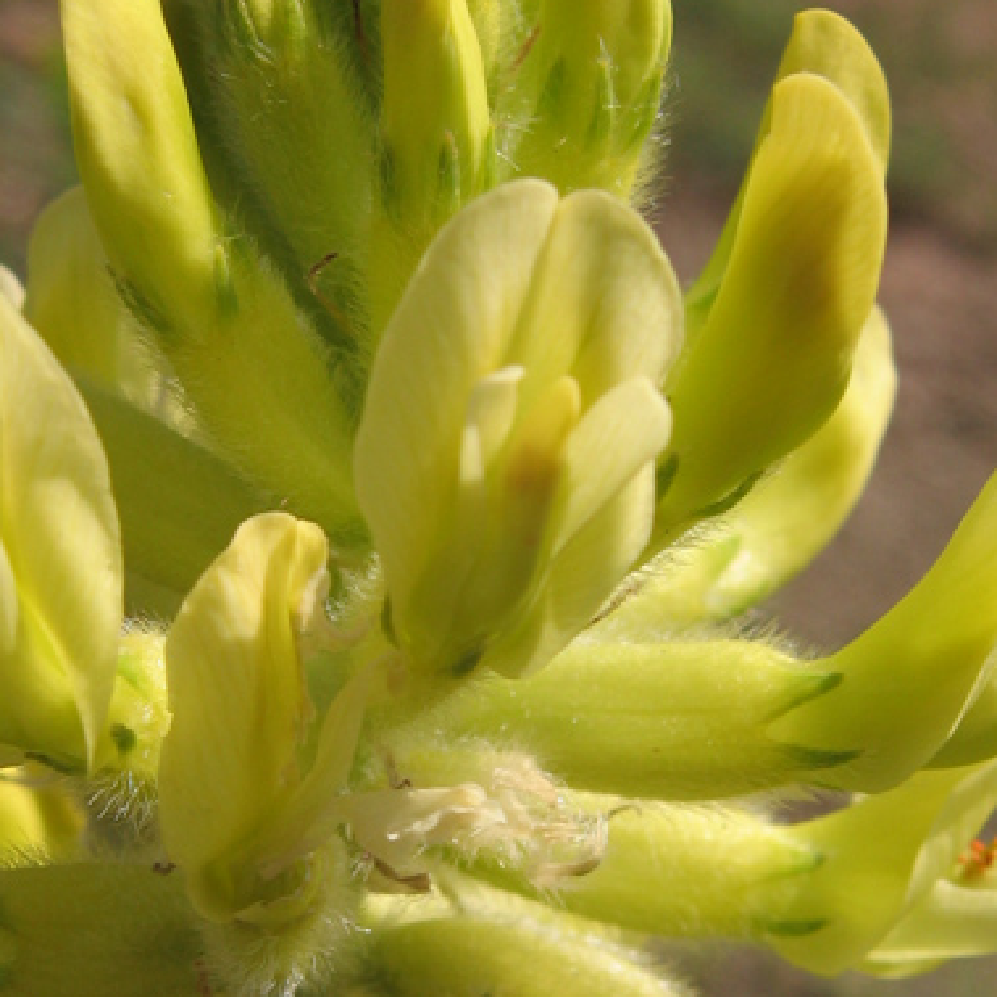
[INFO] the yellow flower seen at (519, 424) distance to camera (cm): 12
[INFO] depth to the flower cluster seen at (414, 511) (cm): 12
[INFO] the unopened bud seen at (782, 301) / the flower cluster seen at (414, 511) distance (cm): 2
[INFO] lens-to-point at (440, 795) distance (cm): 12
[INFO] distance between the point at (693, 872) and the point at (493, 390) (cm): 3
[INFO] viewer distance to the point at (493, 390) (cm): 12
